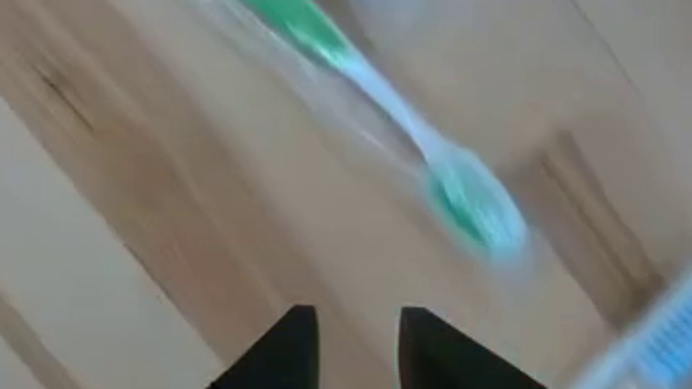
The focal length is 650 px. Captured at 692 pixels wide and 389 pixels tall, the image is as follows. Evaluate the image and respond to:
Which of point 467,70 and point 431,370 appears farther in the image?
point 467,70

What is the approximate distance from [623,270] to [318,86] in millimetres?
94

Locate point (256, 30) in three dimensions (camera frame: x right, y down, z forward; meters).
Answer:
(-0.023, -0.042, 0.167)

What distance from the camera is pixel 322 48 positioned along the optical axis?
16.8 centimetres

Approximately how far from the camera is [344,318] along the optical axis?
0.570ft

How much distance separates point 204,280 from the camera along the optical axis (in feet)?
0.560

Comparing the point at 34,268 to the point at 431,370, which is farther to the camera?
the point at 34,268

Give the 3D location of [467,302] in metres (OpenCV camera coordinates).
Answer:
(0.032, 0.029, 0.175)

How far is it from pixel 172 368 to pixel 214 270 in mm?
30

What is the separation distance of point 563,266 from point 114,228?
0.393 feet

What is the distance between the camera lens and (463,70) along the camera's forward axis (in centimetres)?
17.1

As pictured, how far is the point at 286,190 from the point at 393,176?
1.12 inches

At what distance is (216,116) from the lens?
6.61 inches

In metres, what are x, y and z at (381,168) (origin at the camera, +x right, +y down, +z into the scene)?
(0.009, -0.007, 0.171)

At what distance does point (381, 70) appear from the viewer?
0.169 metres

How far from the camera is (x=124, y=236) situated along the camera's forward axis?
0.554 ft

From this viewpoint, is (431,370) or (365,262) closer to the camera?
(431,370)

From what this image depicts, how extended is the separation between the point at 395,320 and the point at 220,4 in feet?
0.310

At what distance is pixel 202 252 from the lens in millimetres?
170

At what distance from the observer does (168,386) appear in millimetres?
172
